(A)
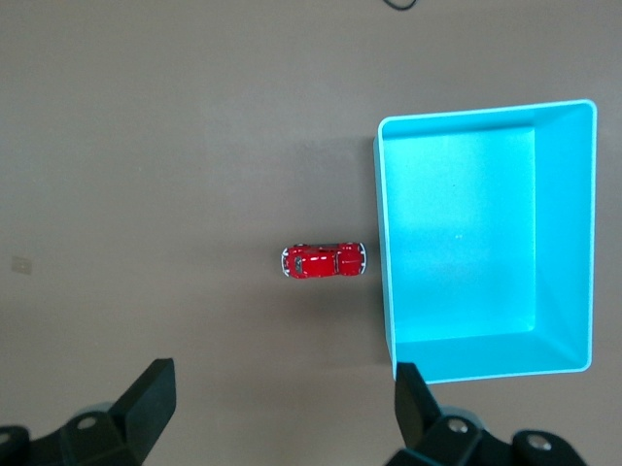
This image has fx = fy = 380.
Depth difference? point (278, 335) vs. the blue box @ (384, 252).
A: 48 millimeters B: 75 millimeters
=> B
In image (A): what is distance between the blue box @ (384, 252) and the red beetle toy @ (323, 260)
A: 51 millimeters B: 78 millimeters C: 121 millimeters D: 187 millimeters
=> B
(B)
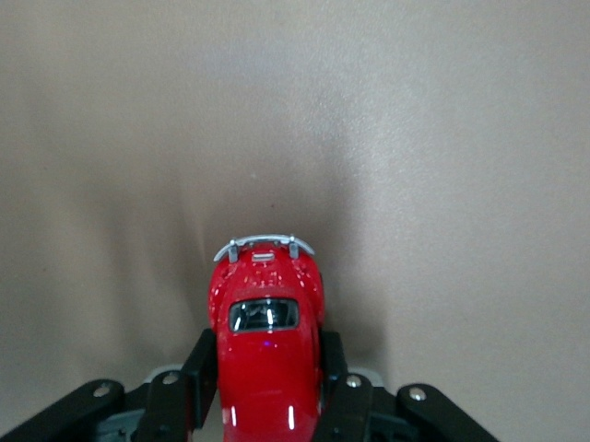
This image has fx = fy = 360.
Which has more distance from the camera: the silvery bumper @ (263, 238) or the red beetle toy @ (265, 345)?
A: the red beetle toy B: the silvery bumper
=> B
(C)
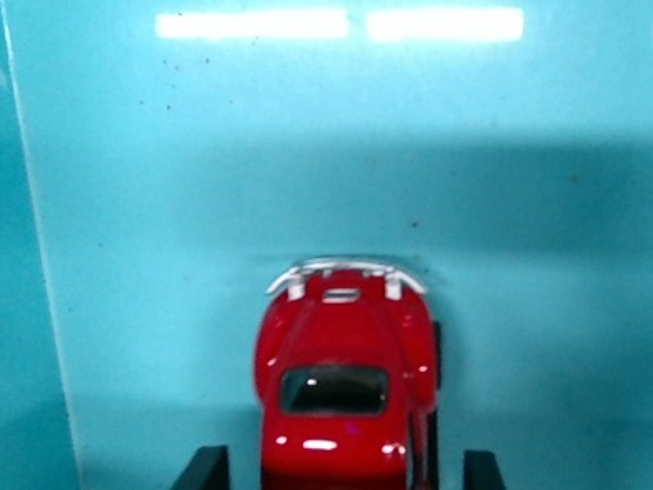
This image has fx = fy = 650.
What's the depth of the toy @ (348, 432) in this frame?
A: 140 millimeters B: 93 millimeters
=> A
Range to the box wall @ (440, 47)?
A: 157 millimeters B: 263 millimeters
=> A
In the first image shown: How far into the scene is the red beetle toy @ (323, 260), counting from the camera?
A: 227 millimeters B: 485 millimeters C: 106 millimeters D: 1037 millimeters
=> B
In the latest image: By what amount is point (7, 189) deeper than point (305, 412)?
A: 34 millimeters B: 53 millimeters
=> A
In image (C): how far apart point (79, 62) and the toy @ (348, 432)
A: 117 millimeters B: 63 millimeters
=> A
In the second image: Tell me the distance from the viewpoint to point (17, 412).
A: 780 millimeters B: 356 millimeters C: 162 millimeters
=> C
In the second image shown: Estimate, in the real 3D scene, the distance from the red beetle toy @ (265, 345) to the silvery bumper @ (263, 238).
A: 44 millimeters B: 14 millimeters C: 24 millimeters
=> A
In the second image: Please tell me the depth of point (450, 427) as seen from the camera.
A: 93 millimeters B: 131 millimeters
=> A
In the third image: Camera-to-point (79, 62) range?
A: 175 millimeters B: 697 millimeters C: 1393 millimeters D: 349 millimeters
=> A
